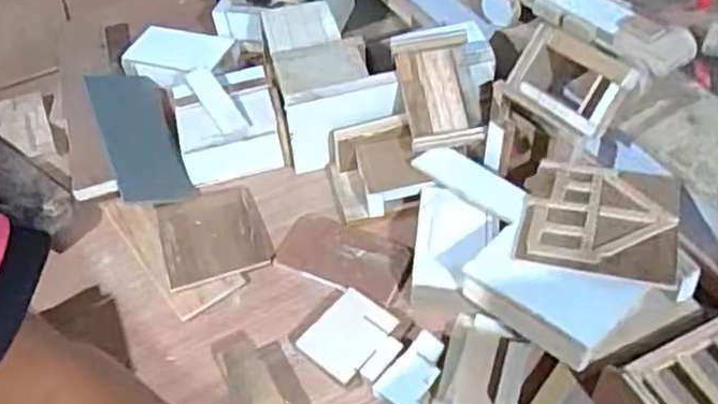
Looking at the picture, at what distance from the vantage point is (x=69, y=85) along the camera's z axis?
94.2cm

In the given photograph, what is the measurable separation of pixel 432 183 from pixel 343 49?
0.193m

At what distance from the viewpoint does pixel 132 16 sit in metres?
1.070

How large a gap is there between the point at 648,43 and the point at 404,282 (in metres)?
0.355

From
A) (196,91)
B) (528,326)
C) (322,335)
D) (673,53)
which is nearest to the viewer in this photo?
(528,326)

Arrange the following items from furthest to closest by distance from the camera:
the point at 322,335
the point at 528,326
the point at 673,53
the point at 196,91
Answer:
the point at 196,91 → the point at 673,53 → the point at 322,335 → the point at 528,326

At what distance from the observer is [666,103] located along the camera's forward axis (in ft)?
2.467

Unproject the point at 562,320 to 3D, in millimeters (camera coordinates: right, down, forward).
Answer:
(161, 94, 566)

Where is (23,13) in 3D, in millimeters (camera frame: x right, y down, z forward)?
(-562, -315, 1125)

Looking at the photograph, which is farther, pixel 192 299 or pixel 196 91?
pixel 196 91

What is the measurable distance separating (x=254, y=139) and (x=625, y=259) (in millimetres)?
406

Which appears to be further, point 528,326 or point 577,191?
point 577,191

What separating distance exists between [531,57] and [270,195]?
12.76 inches

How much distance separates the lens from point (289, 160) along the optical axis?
2.648 ft

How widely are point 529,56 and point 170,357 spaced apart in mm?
472

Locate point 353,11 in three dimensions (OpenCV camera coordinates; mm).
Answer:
(-9, -282, 1017)

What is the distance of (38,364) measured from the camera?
314 mm

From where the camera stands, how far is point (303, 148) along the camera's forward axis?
0.786 m

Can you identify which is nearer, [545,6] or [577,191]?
[577,191]

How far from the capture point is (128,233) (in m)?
0.765

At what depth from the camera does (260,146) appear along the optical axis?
0.790 meters

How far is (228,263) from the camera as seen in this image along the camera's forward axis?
0.725 meters

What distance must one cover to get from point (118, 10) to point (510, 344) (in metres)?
0.818
